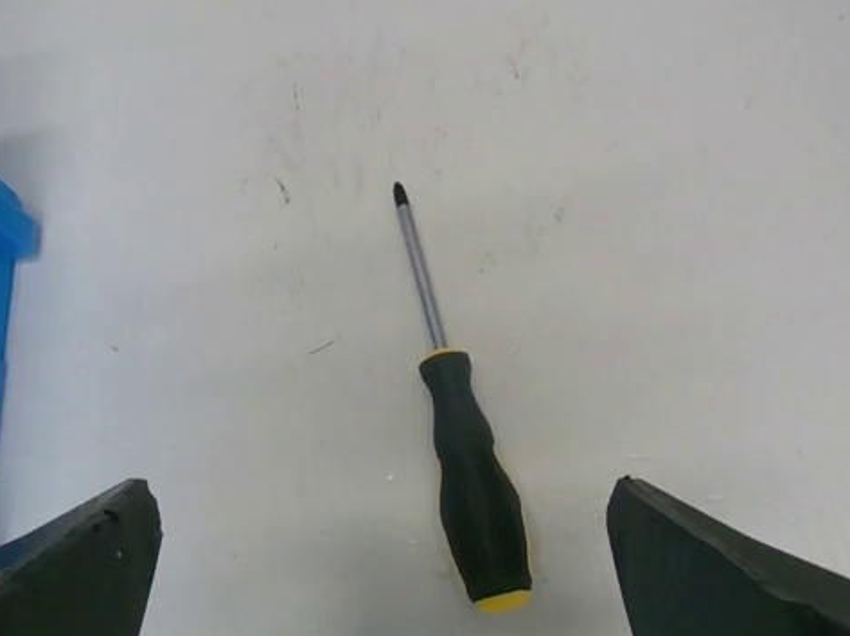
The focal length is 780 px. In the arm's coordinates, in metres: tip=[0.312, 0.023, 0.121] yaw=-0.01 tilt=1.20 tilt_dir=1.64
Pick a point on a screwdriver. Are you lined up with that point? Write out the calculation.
Screwdriver: pixel (478, 496)
Where the gripper would land if lowered vertically: (451, 558)
Error right in the picture ≈ 0.010 m
Error up in the picture ≈ 0.018 m
Picture right, in the arm's axes = (cos(yaw), sin(yaw)) = (cos(-0.01), sin(-0.01)) = (1.000, -0.010)
Picture up, in the arm's axes = (-sin(yaw), cos(yaw)) = (0.010, 1.000)
Move = error right * picture right + error up * picture up = 0.010 * (1.000, -0.010) + 0.018 * (0.010, 1.000) = (0.010, 0.018) m
New position = tip + move = (0.312, 0.023) + (0.010, 0.018) = (0.322, 0.041) m
Length of the move = sqrt(0.010^2 + 0.018^2) = 0.021 m
Lined up (within 0.02 m)? 0.021 >= 0.02, so no
